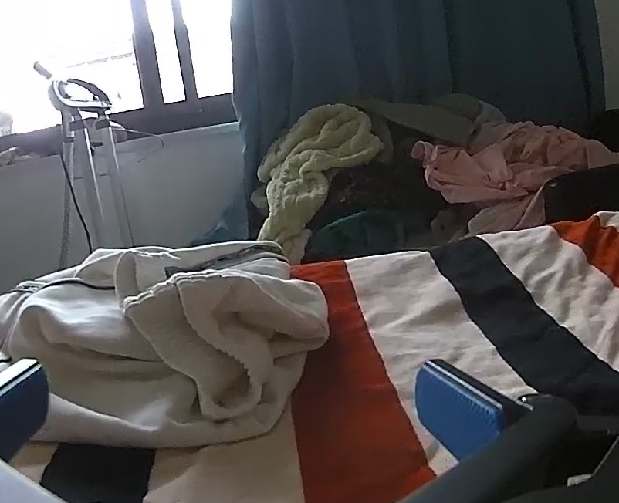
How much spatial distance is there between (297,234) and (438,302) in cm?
84.4

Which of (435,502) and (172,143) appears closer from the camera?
(435,502)

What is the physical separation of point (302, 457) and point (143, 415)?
0.460 ft

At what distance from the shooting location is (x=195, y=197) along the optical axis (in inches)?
73.16

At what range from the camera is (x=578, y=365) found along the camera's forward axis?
485 mm

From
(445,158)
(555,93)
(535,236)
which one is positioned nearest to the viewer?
(535,236)

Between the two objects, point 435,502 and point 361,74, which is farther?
point 361,74

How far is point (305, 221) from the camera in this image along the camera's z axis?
1477 mm

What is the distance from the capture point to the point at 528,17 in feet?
6.179

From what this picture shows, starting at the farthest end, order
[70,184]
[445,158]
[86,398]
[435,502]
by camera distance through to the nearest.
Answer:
[70,184] > [445,158] > [86,398] > [435,502]

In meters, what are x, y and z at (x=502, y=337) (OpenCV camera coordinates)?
(0.199, 0.088, 0.566)

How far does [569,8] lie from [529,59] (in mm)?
300

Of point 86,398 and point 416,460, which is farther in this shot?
point 86,398

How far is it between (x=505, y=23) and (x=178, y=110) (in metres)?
1.211

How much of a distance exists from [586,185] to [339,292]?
851 millimetres

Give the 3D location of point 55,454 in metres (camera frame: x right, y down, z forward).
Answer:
(-0.202, 0.169, 0.418)

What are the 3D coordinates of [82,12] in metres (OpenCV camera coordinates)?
(-0.807, -0.874, 1.852)

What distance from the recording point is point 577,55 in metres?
1.939

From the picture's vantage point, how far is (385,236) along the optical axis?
1421 mm

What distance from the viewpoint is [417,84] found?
1854mm

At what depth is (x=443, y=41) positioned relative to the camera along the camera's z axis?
72.64 inches

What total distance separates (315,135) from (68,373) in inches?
49.82

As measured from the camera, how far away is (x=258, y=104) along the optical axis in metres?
1.742
